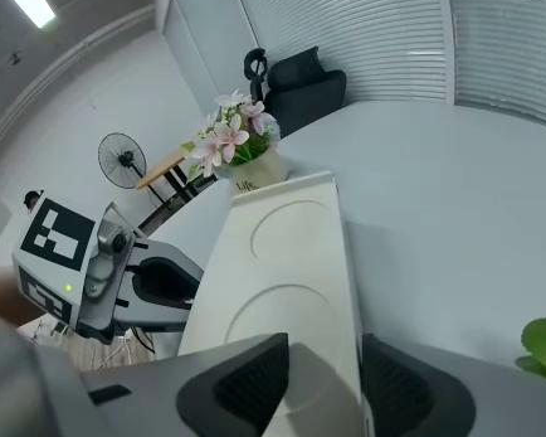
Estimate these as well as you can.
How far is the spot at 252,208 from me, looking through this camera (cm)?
about 23.5 centimetres
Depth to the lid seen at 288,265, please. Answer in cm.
about 14.6 centimetres
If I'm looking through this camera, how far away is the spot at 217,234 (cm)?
about 37.6 centimetres
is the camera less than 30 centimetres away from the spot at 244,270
yep
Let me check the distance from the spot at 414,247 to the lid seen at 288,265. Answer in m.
about 0.147 metres
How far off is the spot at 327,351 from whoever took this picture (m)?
about 0.086 metres
